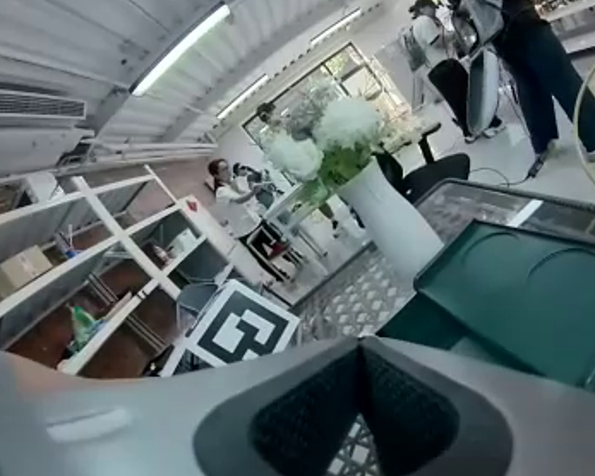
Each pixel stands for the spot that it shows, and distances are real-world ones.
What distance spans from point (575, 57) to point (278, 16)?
4.102m

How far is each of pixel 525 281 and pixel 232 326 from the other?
0.907 ft

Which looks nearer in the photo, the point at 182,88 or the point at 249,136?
the point at 182,88

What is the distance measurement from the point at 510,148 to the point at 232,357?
2.464 metres

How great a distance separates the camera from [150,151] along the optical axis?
3.582 meters

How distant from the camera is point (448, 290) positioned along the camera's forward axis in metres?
0.274

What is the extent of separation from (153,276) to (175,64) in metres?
2.542

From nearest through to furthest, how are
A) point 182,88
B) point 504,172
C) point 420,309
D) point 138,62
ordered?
point 420,309, point 504,172, point 138,62, point 182,88

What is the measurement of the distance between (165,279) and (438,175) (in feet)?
6.478

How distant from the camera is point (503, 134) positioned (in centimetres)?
182.4

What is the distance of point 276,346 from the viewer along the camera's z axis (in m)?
0.202

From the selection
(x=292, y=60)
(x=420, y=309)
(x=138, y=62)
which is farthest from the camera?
(x=292, y=60)

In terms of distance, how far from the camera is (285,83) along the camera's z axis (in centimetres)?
432.5

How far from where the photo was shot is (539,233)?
0.689 feet

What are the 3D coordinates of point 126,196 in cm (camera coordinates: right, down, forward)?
(-171.8, -37.4, 244.1)

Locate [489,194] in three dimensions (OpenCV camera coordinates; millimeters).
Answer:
(404, -88, 444)

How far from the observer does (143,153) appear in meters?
3.426

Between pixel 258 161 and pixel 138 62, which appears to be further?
pixel 258 161

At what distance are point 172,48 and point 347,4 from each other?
10.447ft

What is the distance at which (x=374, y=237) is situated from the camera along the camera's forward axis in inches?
14.19

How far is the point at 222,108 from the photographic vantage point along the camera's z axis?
4365mm

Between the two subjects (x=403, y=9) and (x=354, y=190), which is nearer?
(x=354, y=190)

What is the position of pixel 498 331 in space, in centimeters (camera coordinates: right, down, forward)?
(18.1, 9.4, 19.0)
